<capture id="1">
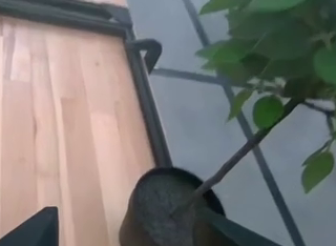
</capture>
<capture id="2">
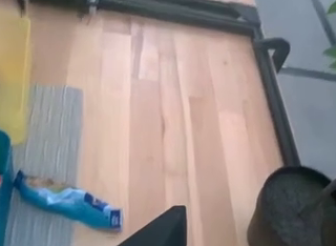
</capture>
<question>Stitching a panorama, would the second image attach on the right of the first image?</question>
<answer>no</answer>
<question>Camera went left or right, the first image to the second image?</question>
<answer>left</answer>
